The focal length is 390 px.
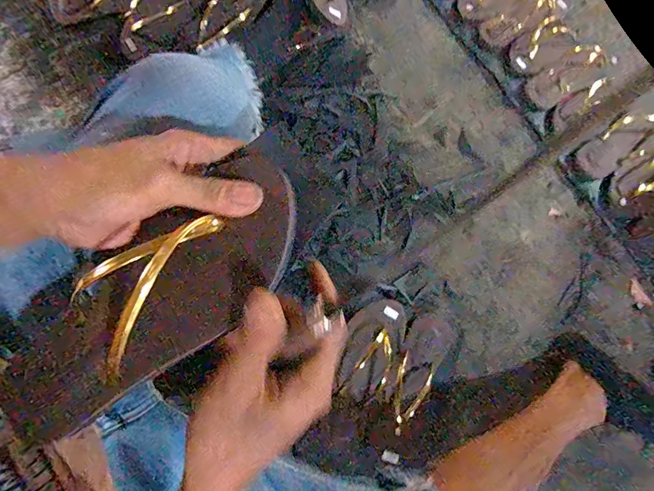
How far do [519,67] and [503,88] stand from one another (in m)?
0.060

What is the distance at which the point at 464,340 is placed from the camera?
2.161 ft

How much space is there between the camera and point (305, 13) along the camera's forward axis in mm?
728

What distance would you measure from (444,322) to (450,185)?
0.268m

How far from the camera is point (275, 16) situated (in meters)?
0.698

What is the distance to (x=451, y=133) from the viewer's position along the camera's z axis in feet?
2.540

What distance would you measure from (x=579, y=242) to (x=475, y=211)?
0.201 metres

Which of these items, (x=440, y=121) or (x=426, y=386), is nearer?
(x=426, y=386)

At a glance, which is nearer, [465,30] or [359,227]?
[359,227]

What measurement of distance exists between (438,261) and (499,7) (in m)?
0.589

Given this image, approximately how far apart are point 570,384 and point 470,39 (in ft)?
2.319

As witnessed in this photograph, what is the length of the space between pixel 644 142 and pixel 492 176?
0.294 metres

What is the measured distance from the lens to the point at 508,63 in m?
0.813

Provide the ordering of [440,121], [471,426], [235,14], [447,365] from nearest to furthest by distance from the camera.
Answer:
1. [471,426]
2. [447,365]
3. [235,14]
4. [440,121]

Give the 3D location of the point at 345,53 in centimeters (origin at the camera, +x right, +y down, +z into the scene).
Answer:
(3.7, -38.1, 76.4)

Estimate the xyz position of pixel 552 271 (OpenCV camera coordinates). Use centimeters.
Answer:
(42.2, 4.8, 72.2)

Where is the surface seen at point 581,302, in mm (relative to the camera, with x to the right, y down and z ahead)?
(463, 104, 703)

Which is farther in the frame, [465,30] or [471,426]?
[465,30]

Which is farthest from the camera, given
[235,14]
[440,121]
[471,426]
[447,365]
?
[440,121]

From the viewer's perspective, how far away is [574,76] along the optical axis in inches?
31.23

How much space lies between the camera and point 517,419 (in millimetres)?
565

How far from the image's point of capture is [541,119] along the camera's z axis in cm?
78.4

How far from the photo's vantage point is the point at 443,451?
528 mm
